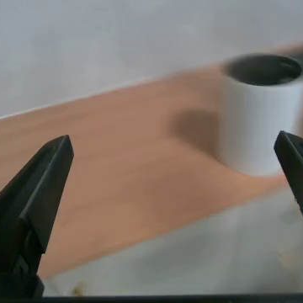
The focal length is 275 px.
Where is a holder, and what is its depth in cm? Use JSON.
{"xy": [262, 114], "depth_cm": 47.4}
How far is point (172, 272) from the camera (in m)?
0.617
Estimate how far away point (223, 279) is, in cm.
47.8
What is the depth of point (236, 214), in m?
0.531
